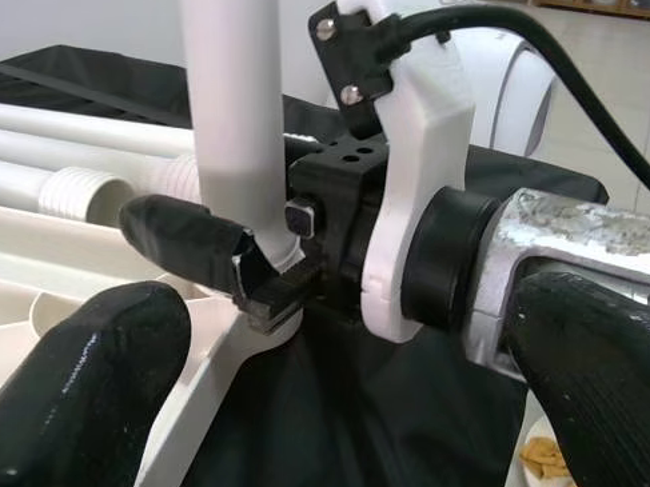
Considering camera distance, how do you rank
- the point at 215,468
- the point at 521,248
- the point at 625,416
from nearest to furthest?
the point at 625,416
the point at 521,248
the point at 215,468

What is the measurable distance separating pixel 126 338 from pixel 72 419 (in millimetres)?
16

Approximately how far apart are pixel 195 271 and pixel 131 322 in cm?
12.9

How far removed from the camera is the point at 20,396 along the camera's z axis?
6.0 centimetres

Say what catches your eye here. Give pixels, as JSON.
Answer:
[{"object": "leg", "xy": [227, 74]}]

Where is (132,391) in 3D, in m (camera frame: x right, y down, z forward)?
(-0.027, 0.021, 0.075)

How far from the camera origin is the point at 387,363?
286mm

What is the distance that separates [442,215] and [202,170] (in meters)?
0.096

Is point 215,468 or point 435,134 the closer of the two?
point 435,134

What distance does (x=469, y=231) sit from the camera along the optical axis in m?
0.167

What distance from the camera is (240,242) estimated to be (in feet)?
0.618

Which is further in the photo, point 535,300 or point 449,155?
point 449,155

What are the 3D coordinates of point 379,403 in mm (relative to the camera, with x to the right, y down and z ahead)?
(27, 78, 266)

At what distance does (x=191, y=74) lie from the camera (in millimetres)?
202

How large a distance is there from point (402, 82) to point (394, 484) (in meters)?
0.169

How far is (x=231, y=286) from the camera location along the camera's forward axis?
0.196 m

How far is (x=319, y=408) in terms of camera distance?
259mm

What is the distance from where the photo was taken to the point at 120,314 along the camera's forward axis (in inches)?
2.98
